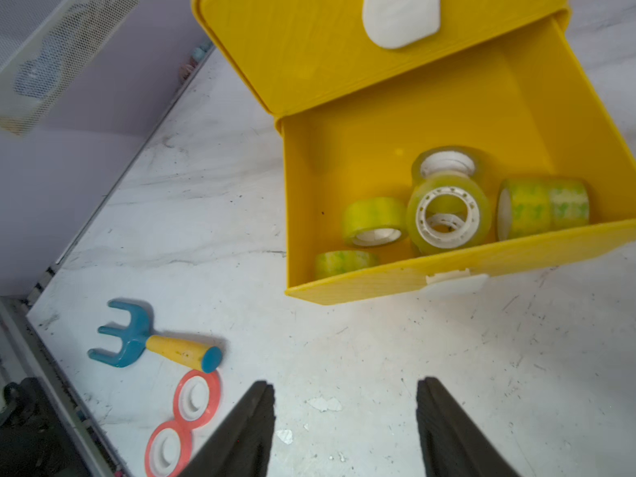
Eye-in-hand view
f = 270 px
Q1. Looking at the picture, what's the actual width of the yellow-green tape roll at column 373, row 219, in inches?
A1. Close to 1.6 inches.

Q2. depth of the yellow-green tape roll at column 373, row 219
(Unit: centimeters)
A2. Close to 17.5 centimeters.

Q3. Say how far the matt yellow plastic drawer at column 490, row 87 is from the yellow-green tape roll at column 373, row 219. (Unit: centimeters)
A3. That's roughly 15.2 centimeters.

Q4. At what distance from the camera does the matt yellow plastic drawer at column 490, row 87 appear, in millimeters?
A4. The matt yellow plastic drawer at column 490, row 87 sits about 223 millimeters away.

